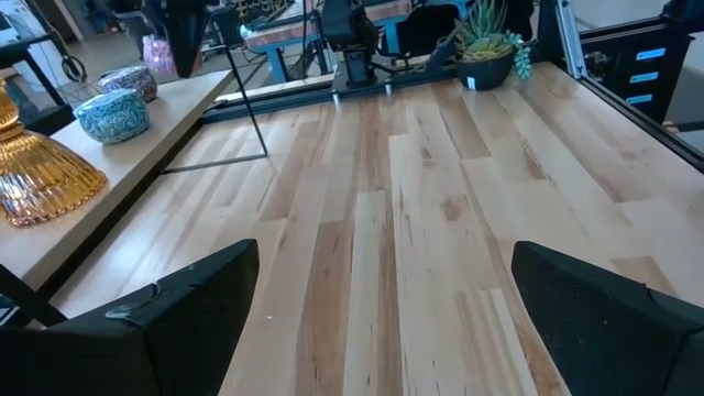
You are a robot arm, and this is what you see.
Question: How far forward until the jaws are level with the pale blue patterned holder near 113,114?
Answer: Approximately 25.4 centimeters

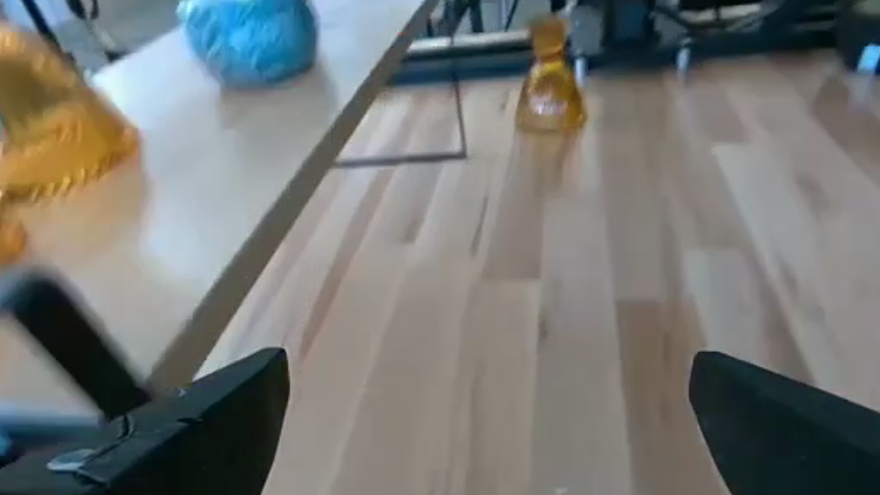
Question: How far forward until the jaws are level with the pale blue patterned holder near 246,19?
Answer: Approximately 17.6 centimeters

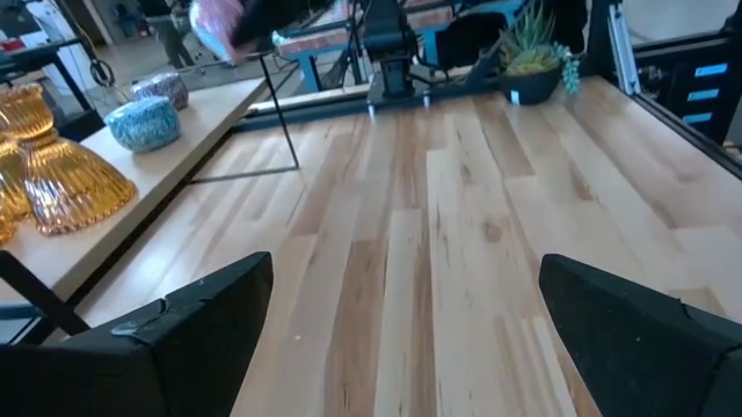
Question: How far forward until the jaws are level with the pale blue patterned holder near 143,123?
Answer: Approximately 26.3 centimeters

